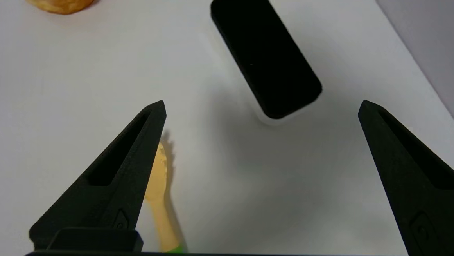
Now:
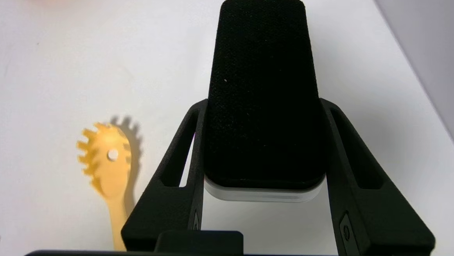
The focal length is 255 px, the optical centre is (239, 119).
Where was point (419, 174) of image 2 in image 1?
hidden
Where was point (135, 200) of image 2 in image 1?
[173, 200]
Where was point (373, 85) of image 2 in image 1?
[382, 79]
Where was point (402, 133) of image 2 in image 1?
[412, 121]
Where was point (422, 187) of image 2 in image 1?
hidden
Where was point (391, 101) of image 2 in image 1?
[400, 93]
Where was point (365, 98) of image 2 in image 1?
[375, 92]
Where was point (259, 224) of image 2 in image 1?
[288, 214]
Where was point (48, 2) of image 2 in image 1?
[74, 22]
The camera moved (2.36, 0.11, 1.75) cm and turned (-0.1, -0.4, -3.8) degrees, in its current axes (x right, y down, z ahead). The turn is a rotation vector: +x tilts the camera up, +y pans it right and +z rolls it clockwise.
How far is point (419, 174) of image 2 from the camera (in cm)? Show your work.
Match in image 1: hidden, so can't triangulate
Depth ≈ 23.2 cm
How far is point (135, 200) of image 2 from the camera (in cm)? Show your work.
Match in image 1: (173, 200)
Lens distortion: small
Corrected for the turn = (173, 200) rotated by (0.1, 0.4, 3.8) degrees = (170, 195)
Disparity in x = 170 − 135 = 35 px
Pixels from centre = 170 − 239 = -69 px
Depth = (focal length × move right − pixels from centre × move ahead) ÷ disparity = (255 × 2.36 − (-69) × 1.75) ÷ 35 = (601.8 − (-120.75)) ÷ 35 = 722.55 ÷ 35 = 20.6 cm
